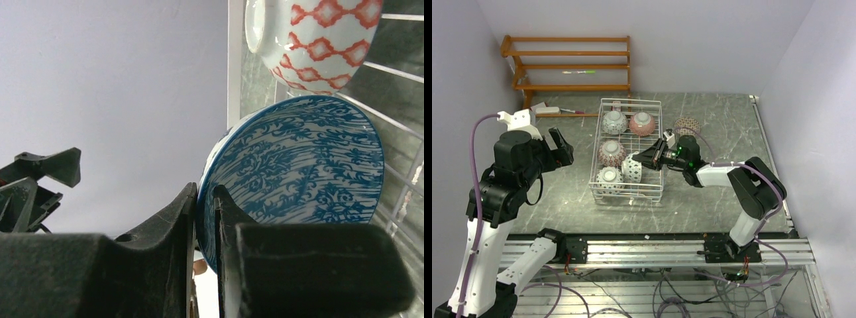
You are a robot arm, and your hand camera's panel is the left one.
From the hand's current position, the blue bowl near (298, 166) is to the right.
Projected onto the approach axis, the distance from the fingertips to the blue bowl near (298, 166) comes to thirty millimetres.
